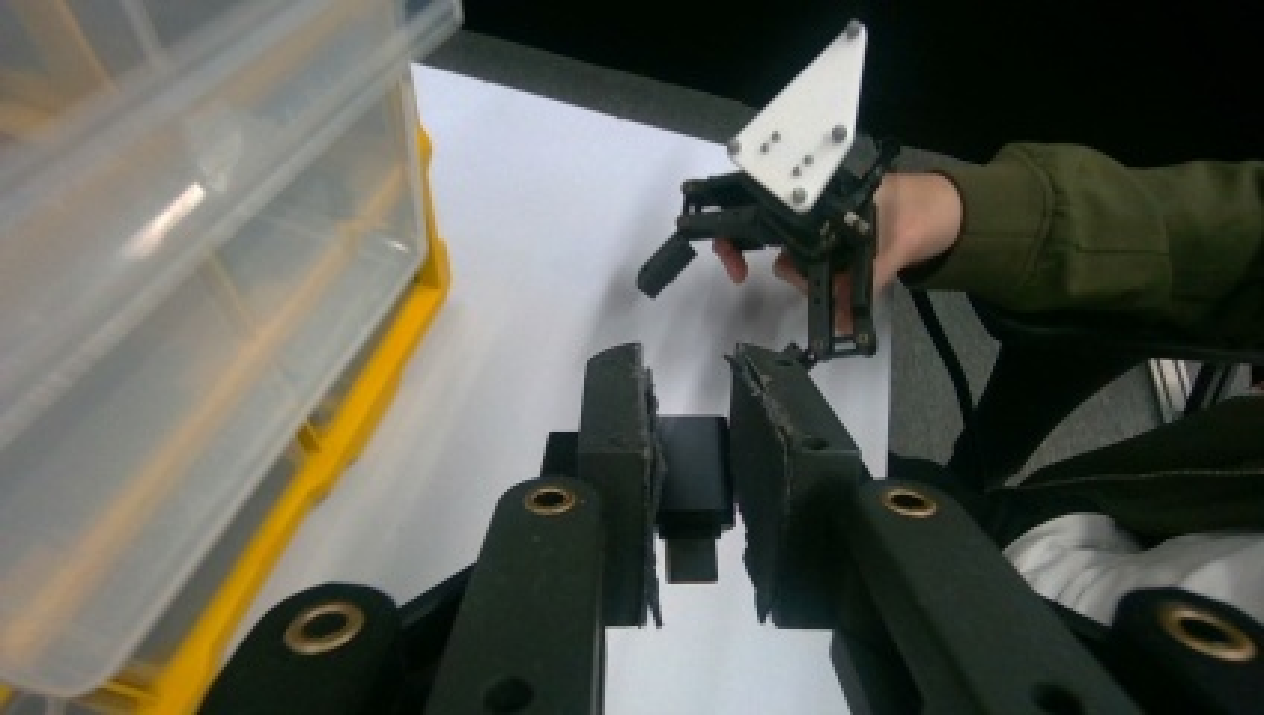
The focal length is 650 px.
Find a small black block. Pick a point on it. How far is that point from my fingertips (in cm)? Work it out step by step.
Where the fingertips would meet: at (687, 400), depth: about 11.4 cm
Small black block: at (693, 475), depth: about 9.0 cm
Ahead = object depth - fingertip depth = 9.0 - 11.4 = -2.4 cm
Right of the fingertips: about -0.1 cm
Down from the fingertips: about 0.9 cm
Straight-line distance = sqrt(ahead^2 + right^2 + down^2) = sqrt((-2.4)^2 + (-0.1)^2 + 0.9^2) = 2.6 cm
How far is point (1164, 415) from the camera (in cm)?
127.7
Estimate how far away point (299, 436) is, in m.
0.315
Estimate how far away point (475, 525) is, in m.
0.348
